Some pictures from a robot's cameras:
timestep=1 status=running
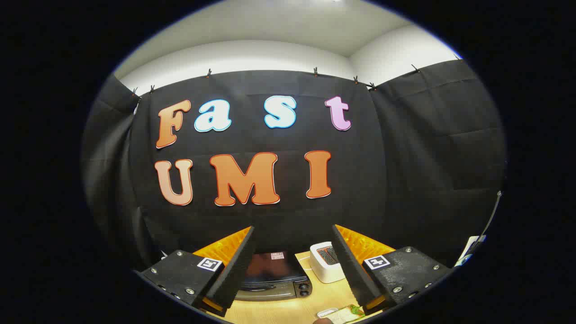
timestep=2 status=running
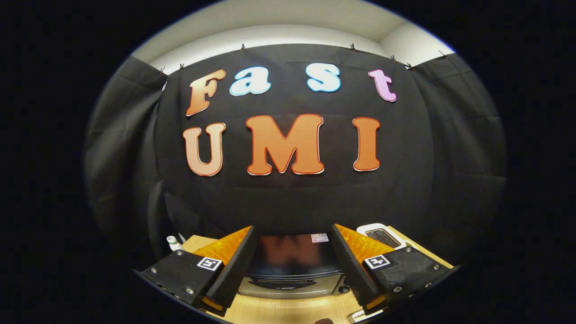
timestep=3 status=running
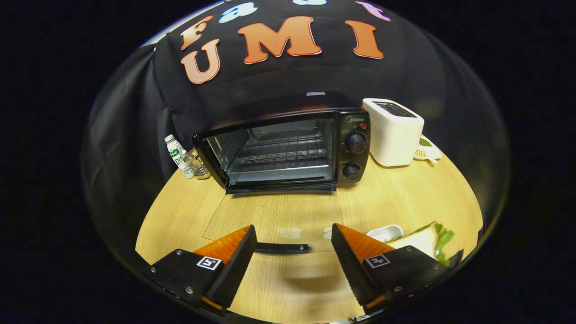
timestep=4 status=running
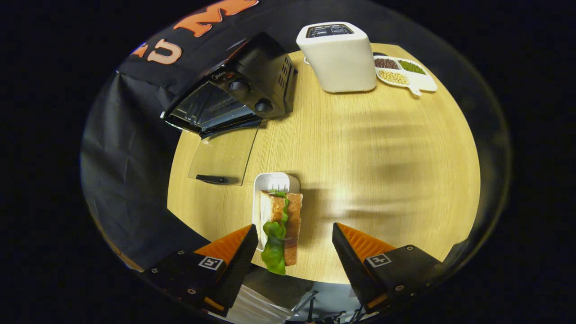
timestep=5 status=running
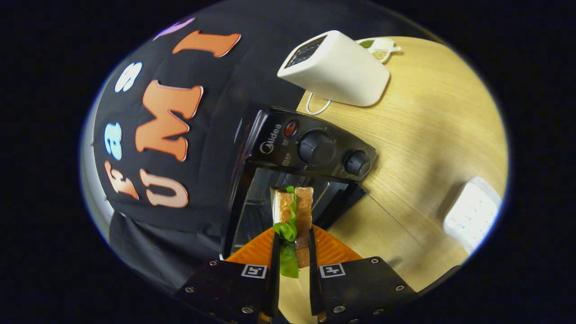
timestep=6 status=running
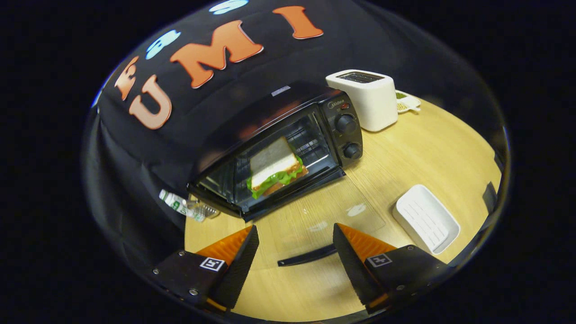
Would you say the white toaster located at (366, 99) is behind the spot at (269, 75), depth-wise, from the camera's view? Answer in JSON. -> {"estimate": false}
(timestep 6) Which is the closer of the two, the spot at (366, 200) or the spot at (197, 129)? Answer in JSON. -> {"estimate": "spot at (366, 200)"}
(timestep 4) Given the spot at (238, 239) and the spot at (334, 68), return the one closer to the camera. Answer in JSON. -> {"estimate": "spot at (238, 239)"}
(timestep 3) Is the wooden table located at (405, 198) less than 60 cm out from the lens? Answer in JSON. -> {"estimate": true}
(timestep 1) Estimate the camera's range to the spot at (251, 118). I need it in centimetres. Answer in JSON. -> {"estimate_cm": 72.0}
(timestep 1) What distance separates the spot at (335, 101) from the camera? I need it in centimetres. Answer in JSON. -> {"estimate_cm": 84.7}
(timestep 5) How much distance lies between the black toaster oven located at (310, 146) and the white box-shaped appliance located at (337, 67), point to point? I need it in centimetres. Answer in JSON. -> {"estimate_cm": 14.8}
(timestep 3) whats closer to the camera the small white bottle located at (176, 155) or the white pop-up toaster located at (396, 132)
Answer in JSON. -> {"estimate": "white pop-up toaster"}
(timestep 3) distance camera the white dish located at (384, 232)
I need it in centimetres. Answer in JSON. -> {"estimate_cm": 18.5}
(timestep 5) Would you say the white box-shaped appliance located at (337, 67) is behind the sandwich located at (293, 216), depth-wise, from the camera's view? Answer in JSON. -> {"estimate": true}
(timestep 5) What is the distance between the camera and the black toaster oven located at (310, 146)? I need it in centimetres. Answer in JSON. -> {"estimate_cm": 12.1}
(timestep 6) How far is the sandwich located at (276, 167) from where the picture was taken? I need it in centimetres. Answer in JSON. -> {"estimate_cm": 23.7}
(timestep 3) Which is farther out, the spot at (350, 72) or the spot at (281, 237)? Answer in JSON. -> {"estimate": "spot at (350, 72)"}
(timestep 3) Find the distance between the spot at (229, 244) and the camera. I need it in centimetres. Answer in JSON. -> {"estimate_cm": 9.8}
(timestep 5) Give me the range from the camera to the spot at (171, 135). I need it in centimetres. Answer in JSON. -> {"estimate_cm": 43.2}
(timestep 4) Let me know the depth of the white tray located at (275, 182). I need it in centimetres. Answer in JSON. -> {"estimate_cm": 26.9}
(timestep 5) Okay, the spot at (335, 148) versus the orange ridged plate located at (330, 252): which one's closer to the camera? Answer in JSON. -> {"estimate": "orange ridged plate located at (330, 252)"}
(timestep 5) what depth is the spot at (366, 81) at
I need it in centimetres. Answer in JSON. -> {"estimate_cm": 17.2}
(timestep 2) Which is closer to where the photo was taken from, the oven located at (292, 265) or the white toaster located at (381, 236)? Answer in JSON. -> {"estimate": "oven"}
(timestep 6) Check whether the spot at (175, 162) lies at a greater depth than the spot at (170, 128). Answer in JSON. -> {"estimate": true}
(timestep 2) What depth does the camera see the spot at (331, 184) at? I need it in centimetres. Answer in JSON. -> {"estimate_cm": 65.1}
